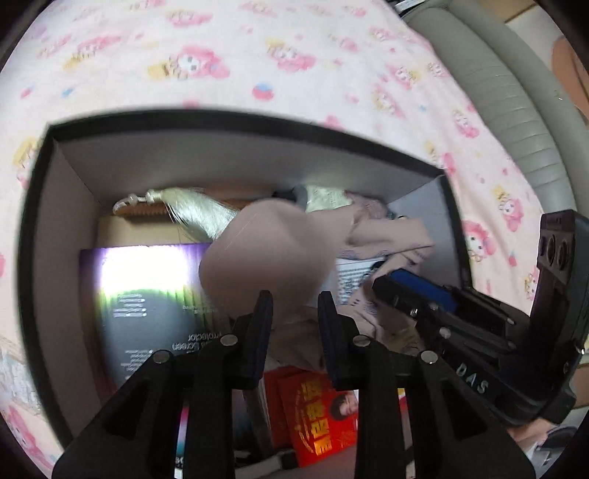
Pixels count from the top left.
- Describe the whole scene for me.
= A black gripper reaches over an open, dark-rimmed box with grey inner walls, sitting on a white sheet printed with pink cartoon figures. Inside the box are a crumpled greyish-pink cloth or bag, a dark package with a purple and green top, a red packet and other mixed items. A quilted grey-green cushion or pad is at the upper right, and part of a hand shows near the lower right.
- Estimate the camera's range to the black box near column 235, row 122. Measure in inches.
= 3.9
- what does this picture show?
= A black gripper hovers over an open box of mixed items, including a crumpled greyish-pink cloth or bag and a red packet, on a pink cartoon-print sheet.
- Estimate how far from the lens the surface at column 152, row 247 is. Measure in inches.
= 4.8
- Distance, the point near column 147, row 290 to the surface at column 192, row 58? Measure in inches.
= 10.8
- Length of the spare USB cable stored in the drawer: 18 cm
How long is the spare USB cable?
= 18 cm
